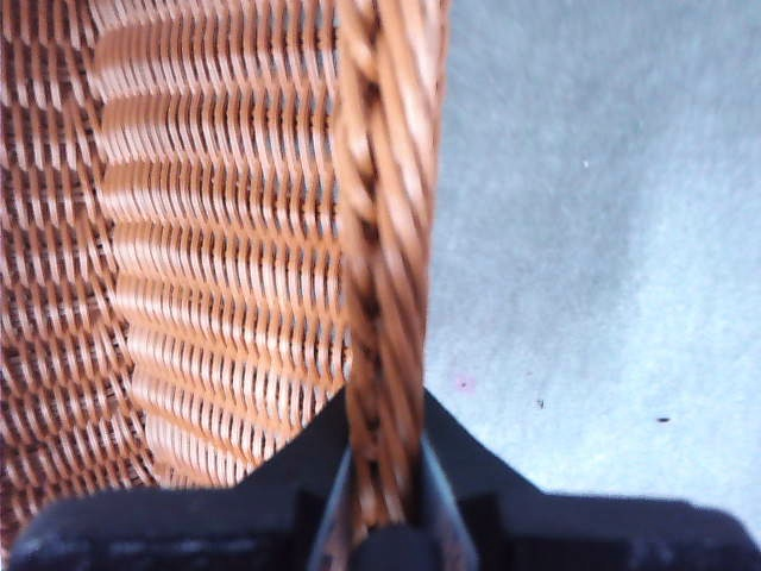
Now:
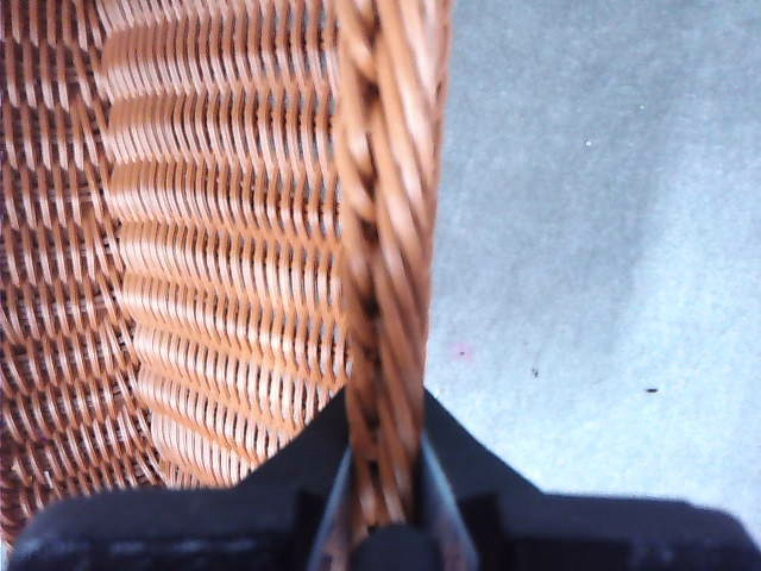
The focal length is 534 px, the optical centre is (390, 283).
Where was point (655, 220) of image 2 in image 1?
[660, 242]
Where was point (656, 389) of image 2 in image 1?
[668, 418]
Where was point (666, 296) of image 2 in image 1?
[675, 321]
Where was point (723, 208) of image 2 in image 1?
[731, 228]
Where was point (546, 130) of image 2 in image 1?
[541, 152]
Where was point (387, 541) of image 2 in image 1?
on the gripper
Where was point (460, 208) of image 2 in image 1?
[455, 235]
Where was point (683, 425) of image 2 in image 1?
[698, 455]
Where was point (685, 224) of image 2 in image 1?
[692, 245]
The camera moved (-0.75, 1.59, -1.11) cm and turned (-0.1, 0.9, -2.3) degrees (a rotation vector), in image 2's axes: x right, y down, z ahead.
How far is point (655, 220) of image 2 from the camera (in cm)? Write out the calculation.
Match in image 1: (660, 242)
Lens distortion: small
Corrected for the turn = (660, 242) rotated by (0.1, -0.9, 2.3) degrees = (651, 252)
Shift in y = 252 − 220 = 32 px
Pixels from centre = 252 − 283 = -31 px
Depth = (focal length × move down − pixels from centre × move ahead) / shift = (534 × 1.59 − (-31) × (-1.11)) / 32 = (849.06 − 34.41) / 32 = 814.65 / 32 = 25.5 cm
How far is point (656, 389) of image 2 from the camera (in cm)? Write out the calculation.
Match in image 1: (668, 418)
Lens distortion: small
Corrected for the turn = (668, 418) rotated by (0.1, -0.9, 2.3) degrees = (652, 427)
Shift in y = 427 − 389 = 38 px
Pixels from centre = 427 − 283 = 144 px
Depth = (focal length × move down − pixels from centre × move ahead) / shift = (534 × 1.59 − 144 × (-1.11)) / 38 = (849.06 − (-159.84)) / 38 = 1008.9 / 38 = 26.6 cm
